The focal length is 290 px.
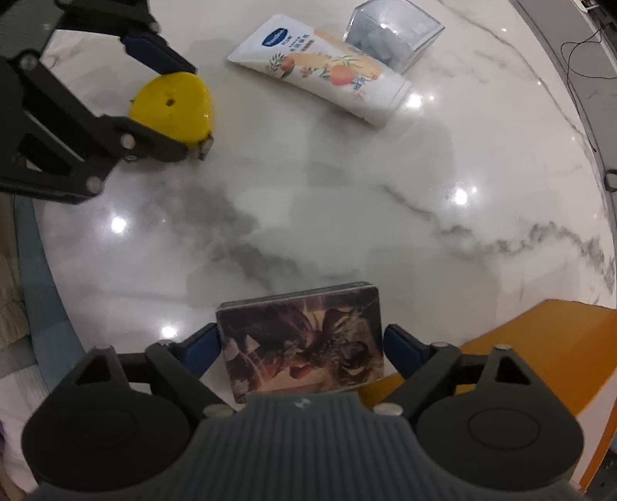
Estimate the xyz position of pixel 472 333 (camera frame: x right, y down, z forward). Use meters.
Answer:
(0.128, 0.056, 0.188)

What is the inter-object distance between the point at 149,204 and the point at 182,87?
0.238 ft

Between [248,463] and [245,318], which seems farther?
[245,318]

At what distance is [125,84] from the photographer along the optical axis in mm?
146

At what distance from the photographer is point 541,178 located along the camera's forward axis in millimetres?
194

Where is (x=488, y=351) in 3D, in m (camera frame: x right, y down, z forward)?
(0.128, 0.064, 0.164)

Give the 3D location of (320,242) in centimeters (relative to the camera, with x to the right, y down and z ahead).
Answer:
(0.9, -1.0, 17.0)

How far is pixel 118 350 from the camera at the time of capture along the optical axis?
0.156m

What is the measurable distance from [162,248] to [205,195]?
0.134ft

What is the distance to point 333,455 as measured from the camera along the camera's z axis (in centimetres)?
4.2

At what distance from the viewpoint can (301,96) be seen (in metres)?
0.164

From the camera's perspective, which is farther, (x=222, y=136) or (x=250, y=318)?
(x=222, y=136)

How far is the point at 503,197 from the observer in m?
0.187

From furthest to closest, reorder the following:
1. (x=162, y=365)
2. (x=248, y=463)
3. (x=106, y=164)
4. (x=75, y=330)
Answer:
1. (x=75, y=330)
2. (x=106, y=164)
3. (x=162, y=365)
4. (x=248, y=463)

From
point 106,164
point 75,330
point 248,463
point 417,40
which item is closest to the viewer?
point 248,463

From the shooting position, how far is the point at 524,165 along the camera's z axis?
190 mm

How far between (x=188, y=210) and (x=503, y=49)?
33.7 cm

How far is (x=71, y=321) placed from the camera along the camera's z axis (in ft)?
0.490

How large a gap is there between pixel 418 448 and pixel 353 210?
145 mm

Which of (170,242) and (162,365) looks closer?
(162,365)

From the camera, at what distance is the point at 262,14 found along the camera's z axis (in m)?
0.156

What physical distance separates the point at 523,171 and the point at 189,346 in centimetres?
27.2

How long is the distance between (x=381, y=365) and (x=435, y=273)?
7.9 cm
